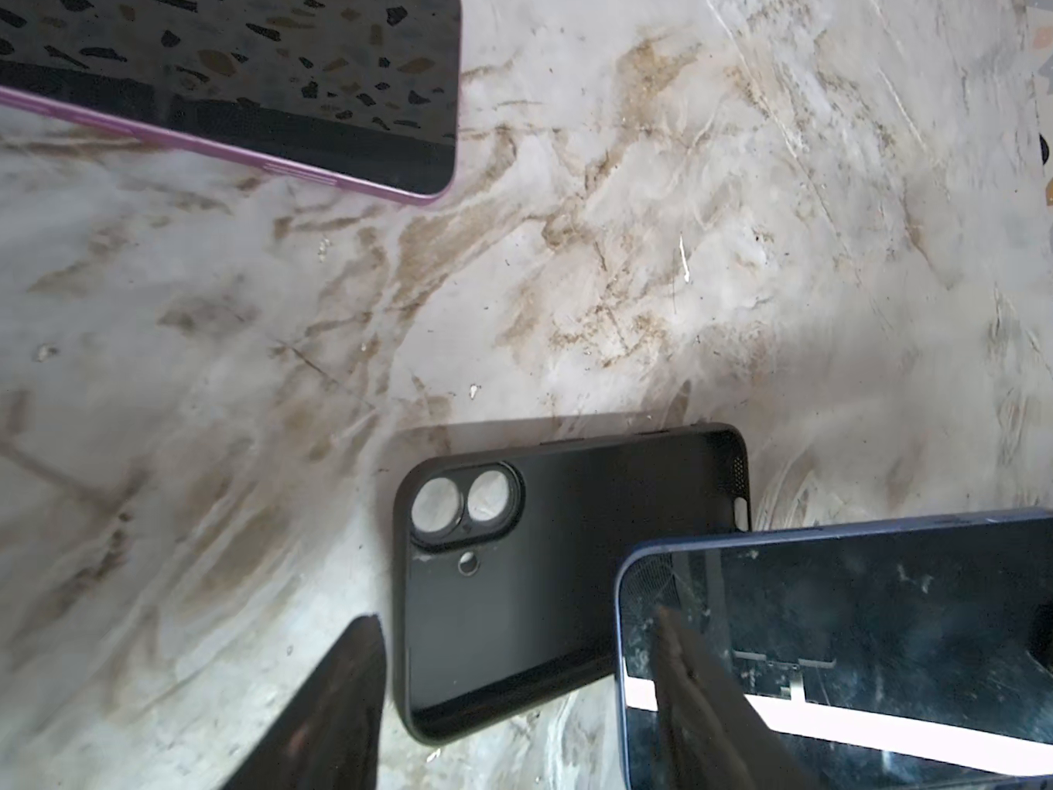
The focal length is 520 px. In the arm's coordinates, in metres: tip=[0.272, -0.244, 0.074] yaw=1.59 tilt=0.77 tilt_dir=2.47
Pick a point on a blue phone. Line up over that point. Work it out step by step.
Blue phone: pixel (858, 634)
Going straight down, the gripper lands at: (397, 564)
Error right in the picture ≈ 0.111 m
Error up in the picture ≈ -0.020 m
Picture right, in the arm's axes = (cos(yaw), sin(yaw)) = (cos(1.59), sin(1.59)) = (-0.019, 1.000)
Picture up, in the arm's axes = (-sin(yaw), cos(yaw)) = (-1.000, -0.019)
Move = error right * picture right + error up * picture up = 0.111 * (-0.019, 1.000) + (-0.020) * (-1.000, -0.019) = (0.018, 0.111) m
Goal = tip + move = (0.272, -0.244) + (0.018, 0.111) = (0.290, -0.133) m
Length of the move = sqrt(0.018^2 + 0.111^2) = 0.112 m
Lined up already (within 0.02 m)? 0.112 >= 0.02, so no
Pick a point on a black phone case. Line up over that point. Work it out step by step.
Black phone case: pixel (554, 568)
Going straight down, the gripper lands at: (397, 564)
Error right in the picture ≈ 0.055 m
Error up in the picture ≈ -0.010 m
Picture right, in the arm's axes = (cos(yaw), sin(yaw)) = (cos(1.59), sin(1.59)) = (-0.019, 1.000)
Picture up, in the arm's axes = (-sin(yaw), cos(yaw)) = (-1.000, -0.019)
Move = error right * picture right + error up * picture up = 0.055 * (-0.019, 1.000) + (-0.010) * (-1.000, -0.019) = (0.009, 0.055) m
Goal = tip + move = (0.272, -0.244) + (0.009, 0.055) = (0.281, -0.189) m
Length of the move = sqrt(0.009^2 + 0.055^2) = 0.056 m
Lined up already (within 0.02 m)? 0.056 >= 0.02, so no
